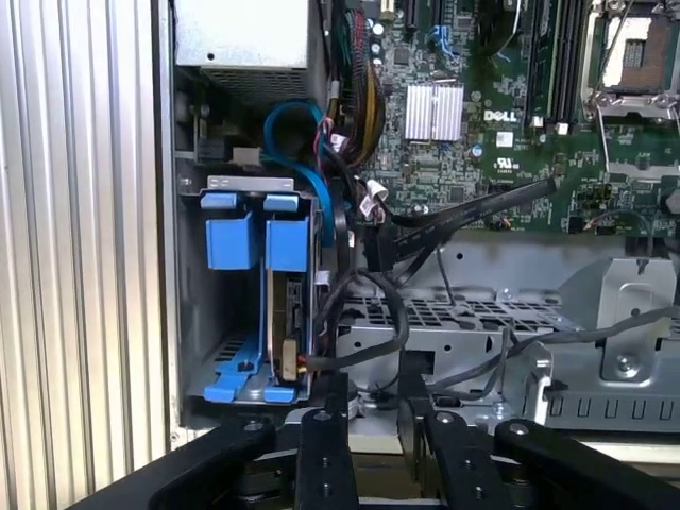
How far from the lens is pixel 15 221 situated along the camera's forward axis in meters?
0.37

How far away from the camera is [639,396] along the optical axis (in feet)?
0.94

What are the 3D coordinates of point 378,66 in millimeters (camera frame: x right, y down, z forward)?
(30, -152, 330)

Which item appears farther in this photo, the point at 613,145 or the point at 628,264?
the point at 613,145

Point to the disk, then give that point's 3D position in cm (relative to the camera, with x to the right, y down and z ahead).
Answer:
(285, 340), at (-3.0, 4.4, 22.8)

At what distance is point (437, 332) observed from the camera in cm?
28.3

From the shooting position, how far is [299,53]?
0.636ft

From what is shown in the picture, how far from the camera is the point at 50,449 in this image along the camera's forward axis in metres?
0.40

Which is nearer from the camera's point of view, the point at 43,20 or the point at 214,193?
the point at 214,193

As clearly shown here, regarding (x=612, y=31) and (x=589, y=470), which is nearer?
(x=589, y=470)

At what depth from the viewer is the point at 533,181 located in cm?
34.2

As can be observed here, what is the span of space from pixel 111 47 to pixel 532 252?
402mm

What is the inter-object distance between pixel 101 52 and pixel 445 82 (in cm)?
28.8

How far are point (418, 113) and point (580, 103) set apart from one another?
131mm

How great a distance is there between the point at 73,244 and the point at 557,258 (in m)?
0.43

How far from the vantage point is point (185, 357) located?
234 mm

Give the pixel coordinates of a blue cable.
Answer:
[268, 133]

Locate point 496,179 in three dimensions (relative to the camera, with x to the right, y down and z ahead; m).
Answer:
(0.128, -0.066, 0.343)

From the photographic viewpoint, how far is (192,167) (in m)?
0.22
